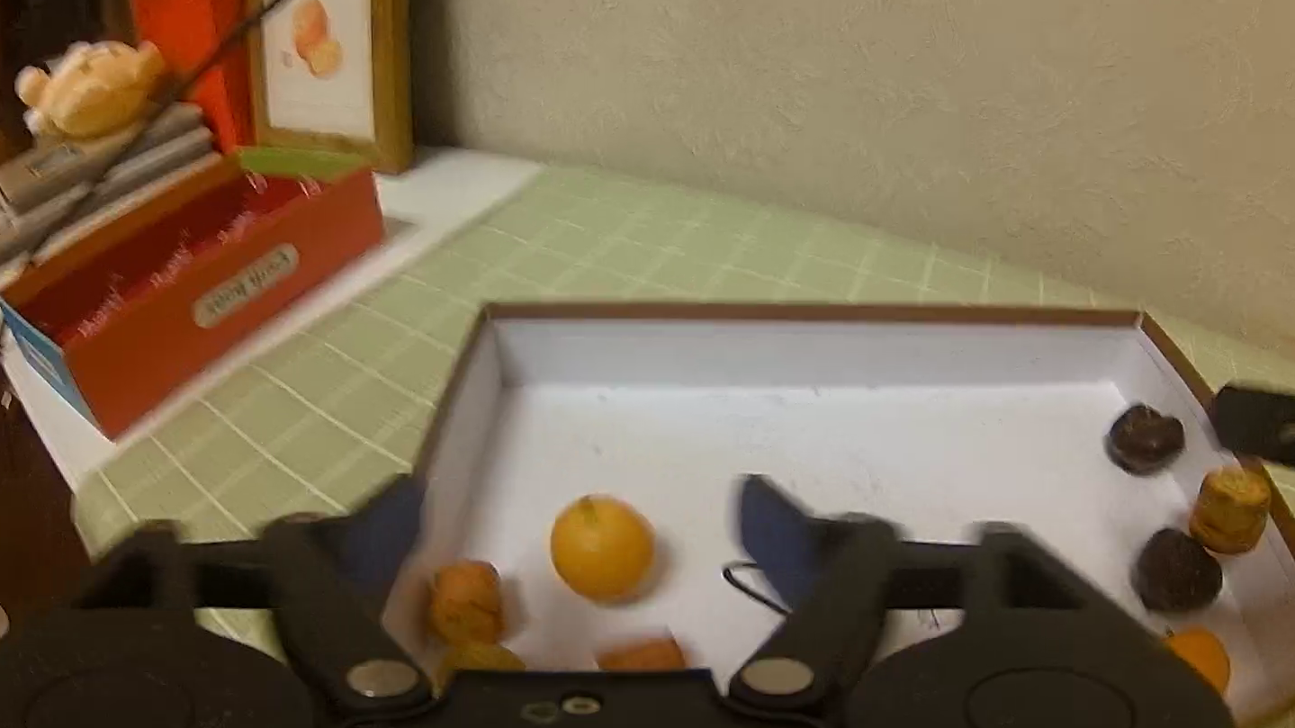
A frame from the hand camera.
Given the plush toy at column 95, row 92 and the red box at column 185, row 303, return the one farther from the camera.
the plush toy
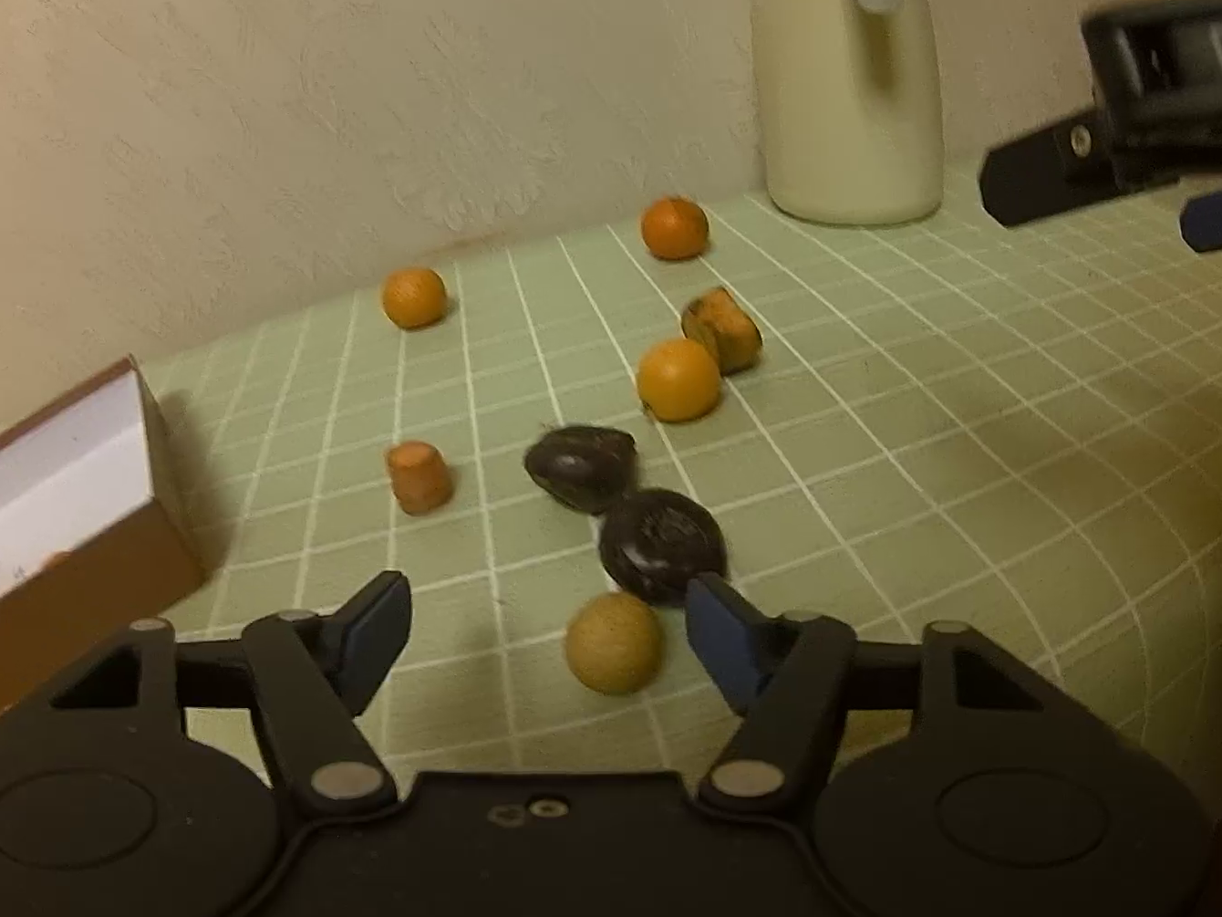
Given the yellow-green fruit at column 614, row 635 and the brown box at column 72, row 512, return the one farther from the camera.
the brown box
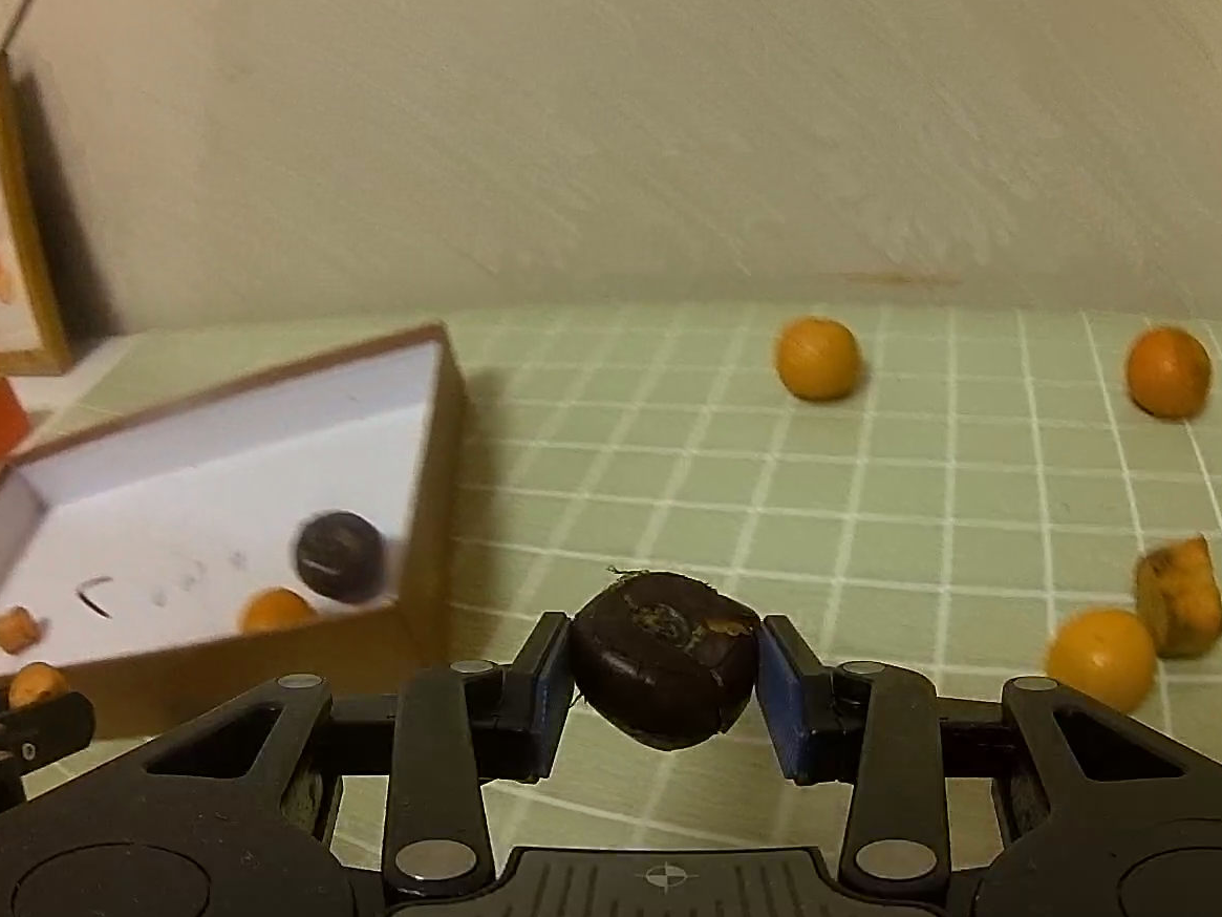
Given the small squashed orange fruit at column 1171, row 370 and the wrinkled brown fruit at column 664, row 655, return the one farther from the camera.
the small squashed orange fruit
